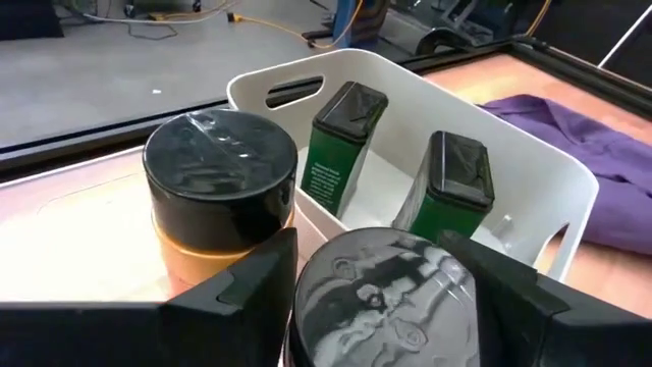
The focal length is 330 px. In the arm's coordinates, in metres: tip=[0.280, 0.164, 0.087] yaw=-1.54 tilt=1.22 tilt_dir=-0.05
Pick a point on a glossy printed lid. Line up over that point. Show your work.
Glossy printed lid: pixel (387, 297)
Going straight down, the gripper lands at: (315, 360)
Offset right in the picture ≈ 0.001 m
Offset up in the picture ≈ -0.028 m, after correcting for the viewing angle (in raw pixels, the point is above the landing spot)
Picture right, in the arm's axes = (cos(yaw), sin(yaw)) = (cos(-1.54), sin(-1.54)) = (0.031, -1.000)
Picture up, in the arm's axes = (-sin(yaw), cos(yaw)) = (1.000, 0.031)
Move = offset right * picture right + offset up * picture up = 0.001 * (0.031, -1.000) + (-0.028) * (1.000, 0.031) = (-0.028, -0.002) m
Target = tip + move = (0.280, 0.164) + (-0.028, -0.002) = (0.252, 0.162) m
Distance to move = sqrt((-0.028)^2 + (-0.002)^2) = 0.028 m
Lined up to begin with (within 0.02 m)? 0.028 >= 0.02, so no
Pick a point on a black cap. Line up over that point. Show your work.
Black cap: pixel (219, 205)
Going straight down, the gripper lands at: (315, 360)
Offset right in the picture ≈ -0.044 m
Offset up in the picture ≈ -0.006 m, after correcting for the viewing angle (in raw pixels, the point is above the landing spot)
Picture right, in the arm's axes = (cos(yaw), sin(yaw)) = (cos(-1.54), sin(-1.54)) = (0.031, -1.000)
Picture up, in the arm's axes = (-sin(yaw), cos(yaw)) = (1.000, 0.031)
Move = offset right * picture right + offset up * picture up = -0.044 * (0.031, -1.000) + (-0.006) * (1.000, 0.031) = (-0.007, 0.044) m
Target = tip + move = (0.280, 0.164) + (-0.007, 0.044) = (0.273, 0.208) m
Distance to move = sqrt((-0.007)^2 + 0.044^2) = 0.045 m
Lined up to begin with (within 0.02 m)? 0.045 >= 0.02, so no
